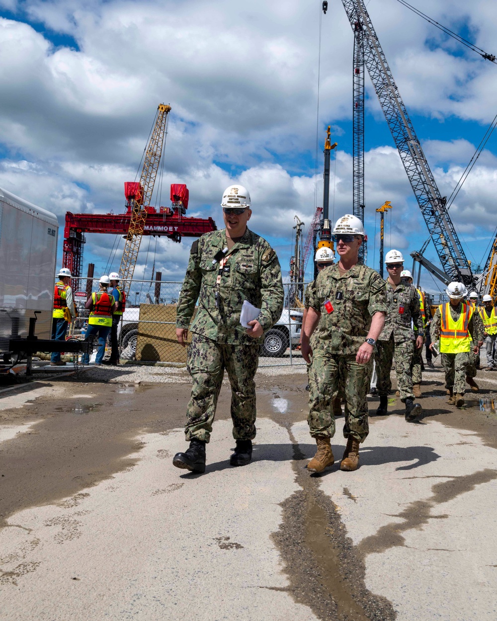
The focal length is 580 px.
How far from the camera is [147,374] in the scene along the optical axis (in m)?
11.8

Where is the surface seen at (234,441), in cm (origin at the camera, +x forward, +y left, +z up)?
(574, 14, -130)

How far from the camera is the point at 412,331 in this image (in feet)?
26.5

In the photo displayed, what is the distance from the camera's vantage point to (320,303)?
4.83m

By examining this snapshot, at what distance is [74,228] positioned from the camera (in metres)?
56.1

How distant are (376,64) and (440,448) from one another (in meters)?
57.5

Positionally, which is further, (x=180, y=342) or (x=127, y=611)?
(x=180, y=342)

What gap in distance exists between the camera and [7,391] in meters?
8.46

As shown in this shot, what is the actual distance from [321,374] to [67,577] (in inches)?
98.8

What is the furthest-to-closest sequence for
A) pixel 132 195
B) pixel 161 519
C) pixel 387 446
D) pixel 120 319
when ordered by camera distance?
pixel 132 195 → pixel 120 319 → pixel 387 446 → pixel 161 519

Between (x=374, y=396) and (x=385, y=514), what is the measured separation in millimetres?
6092

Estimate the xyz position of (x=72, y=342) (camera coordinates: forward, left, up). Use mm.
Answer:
(9938, 3021, -550)

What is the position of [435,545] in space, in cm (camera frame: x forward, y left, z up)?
(312, -100, -126)

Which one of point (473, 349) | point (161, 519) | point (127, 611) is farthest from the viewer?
point (473, 349)

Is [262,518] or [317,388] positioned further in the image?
[317,388]

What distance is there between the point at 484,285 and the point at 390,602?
126 ft

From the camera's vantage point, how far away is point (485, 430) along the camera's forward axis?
22.2 ft

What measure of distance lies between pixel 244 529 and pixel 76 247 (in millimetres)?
58237

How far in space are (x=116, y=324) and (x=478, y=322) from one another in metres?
7.85

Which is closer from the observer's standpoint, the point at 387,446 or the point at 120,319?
the point at 387,446

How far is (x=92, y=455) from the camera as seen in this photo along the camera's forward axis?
5.12 metres

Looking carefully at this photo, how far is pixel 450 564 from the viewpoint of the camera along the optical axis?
2887 mm

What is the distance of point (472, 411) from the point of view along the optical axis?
27.4 ft
